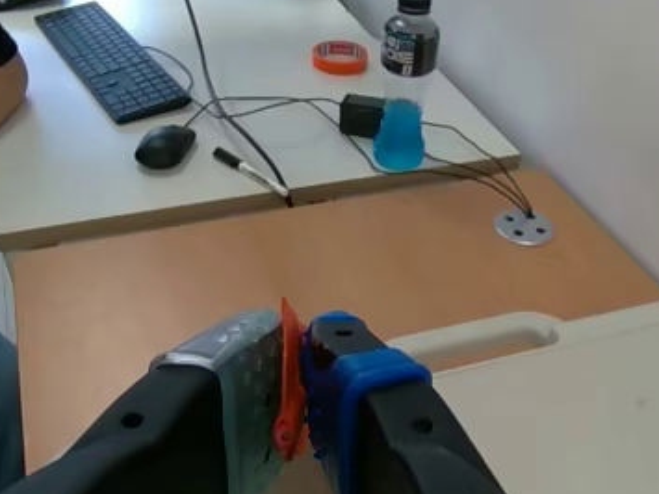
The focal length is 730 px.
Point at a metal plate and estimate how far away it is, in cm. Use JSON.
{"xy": [520, 229], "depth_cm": 90.3}
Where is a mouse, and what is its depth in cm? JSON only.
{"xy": [166, 145], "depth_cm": 93.6}
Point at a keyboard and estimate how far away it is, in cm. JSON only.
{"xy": [129, 84], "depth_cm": 106.2}
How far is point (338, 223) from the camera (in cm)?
88.9
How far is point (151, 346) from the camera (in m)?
0.728
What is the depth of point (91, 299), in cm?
76.9
